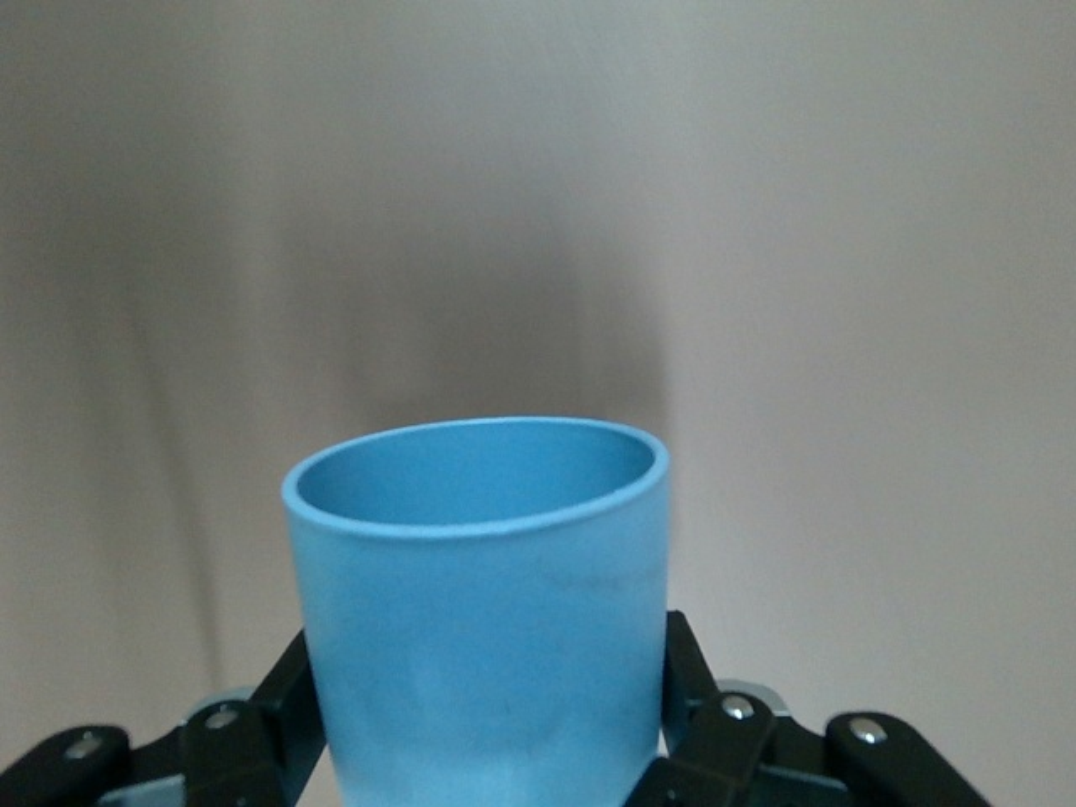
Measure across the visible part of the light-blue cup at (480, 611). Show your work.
Actual size ≈ 7.3 cm
Edges: (303, 611), (664, 611)
Size in the image = 664 - 303 = 361 px
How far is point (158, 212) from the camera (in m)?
0.243
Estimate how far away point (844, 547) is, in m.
0.225
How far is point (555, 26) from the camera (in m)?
0.236
